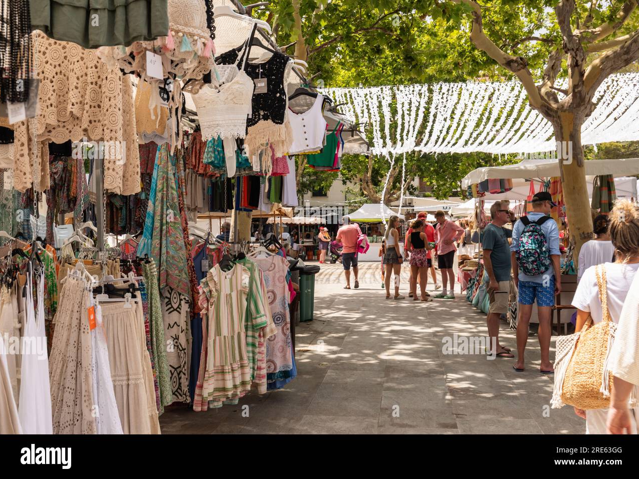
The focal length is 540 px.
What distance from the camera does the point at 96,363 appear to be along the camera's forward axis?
9.55ft

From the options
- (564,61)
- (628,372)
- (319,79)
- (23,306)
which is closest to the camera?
(628,372)

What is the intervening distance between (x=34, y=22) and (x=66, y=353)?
1.71m

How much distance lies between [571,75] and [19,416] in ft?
25.7

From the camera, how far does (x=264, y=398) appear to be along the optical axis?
5396 mm

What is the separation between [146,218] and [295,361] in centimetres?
305

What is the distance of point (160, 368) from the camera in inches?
158

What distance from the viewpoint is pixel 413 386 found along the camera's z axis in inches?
223

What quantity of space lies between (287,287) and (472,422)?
7.17 feet

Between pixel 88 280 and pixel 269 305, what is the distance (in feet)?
7.76

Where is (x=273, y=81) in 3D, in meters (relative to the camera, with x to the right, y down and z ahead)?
(-0.40, -1.36, 4.66)

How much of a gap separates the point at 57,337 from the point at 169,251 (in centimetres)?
160

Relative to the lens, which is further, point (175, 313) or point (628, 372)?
point (175, 313)

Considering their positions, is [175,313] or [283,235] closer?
[175,313]

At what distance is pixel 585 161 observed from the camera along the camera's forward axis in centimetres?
861

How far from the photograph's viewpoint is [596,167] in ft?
28.7

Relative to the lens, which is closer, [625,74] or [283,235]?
[625,74]

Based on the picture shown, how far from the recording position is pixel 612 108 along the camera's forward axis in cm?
1108

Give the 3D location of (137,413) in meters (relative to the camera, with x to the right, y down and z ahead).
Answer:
(-1.08, 1.03, 3.20)

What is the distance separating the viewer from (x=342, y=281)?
17.5 meters

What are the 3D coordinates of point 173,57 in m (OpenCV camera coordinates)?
(-0.80, -1.00, 2.97)

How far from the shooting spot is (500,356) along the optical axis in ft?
22.5

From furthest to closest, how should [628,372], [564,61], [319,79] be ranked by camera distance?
[564,61] → [319,79] → [628,372]
